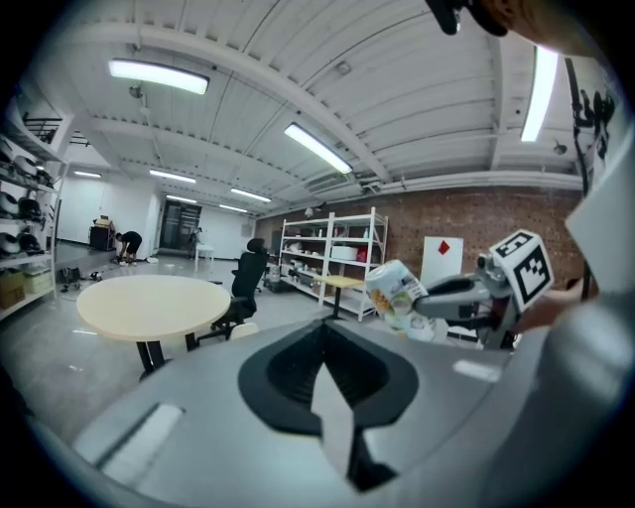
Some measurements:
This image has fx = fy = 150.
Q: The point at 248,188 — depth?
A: 4.3 m from the camera.
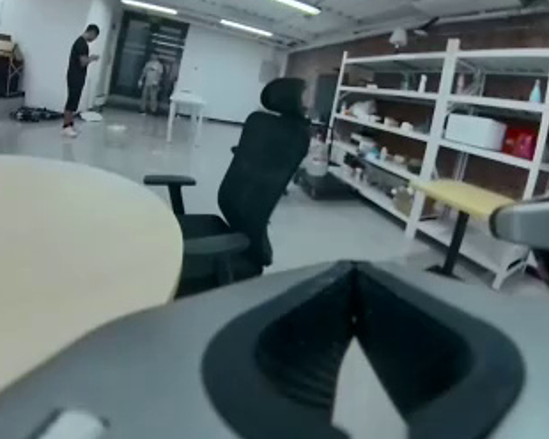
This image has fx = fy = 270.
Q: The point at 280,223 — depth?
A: 2.4 m from the camera.
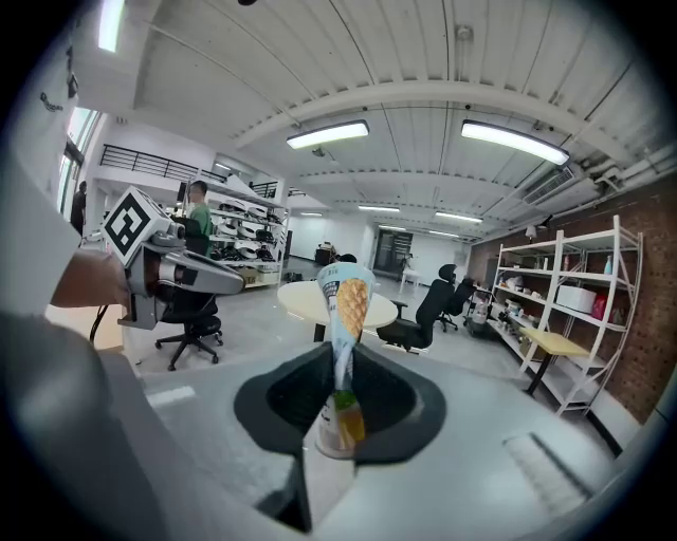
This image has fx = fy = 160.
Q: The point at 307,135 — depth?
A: 1.6 m from the camera.
